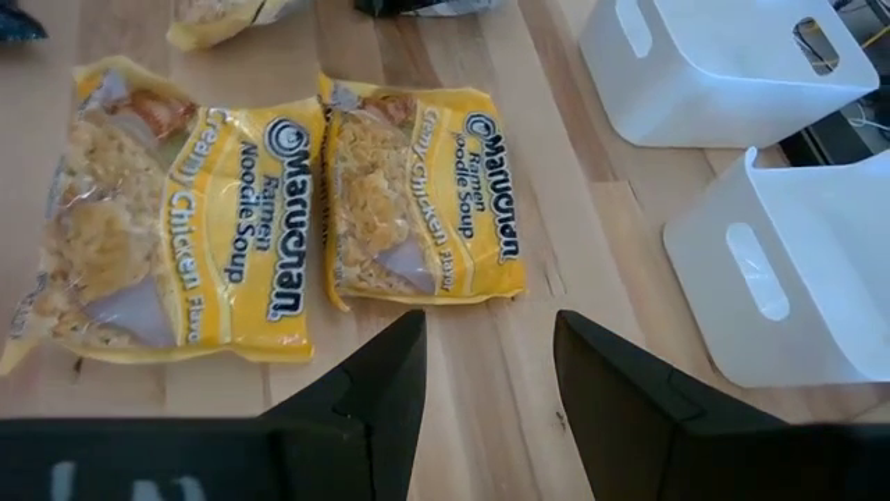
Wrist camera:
Q1. how much distance between gripper fingers and the dark packet @ (25, 34)
Measure in metres.
A1. 0.301

Q2. how much distance between gripper fingers and the white bin @ (776, 244)
Measure in metres.
A2. 0.210

